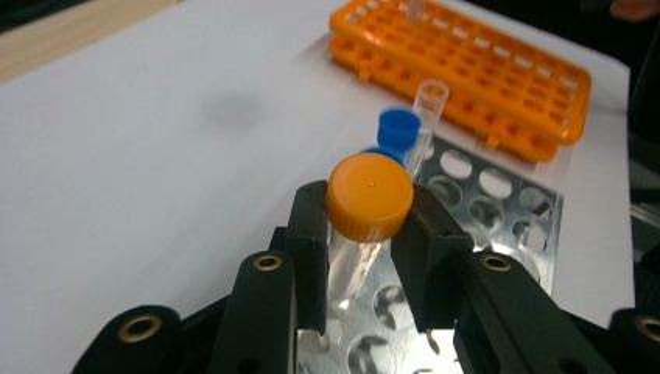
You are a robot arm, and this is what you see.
Would the lens need a shorter focus distance for the blue cap at pixel (399,122) than for the orange cap at pixel (369,184)?
Options: no | yes
no

Suppose the image is cut down the middle and the two halves trade places. Would the part of the orange rack at pixel (519,97) then sit in the left-hand half?
Options: no | yes
yes

If you swept your gaze across the photo from one side edge to the other, which edge, left or right, should you start from to reach the orange rack at pixel (519,97) as late as possible?
Options: left | right
left

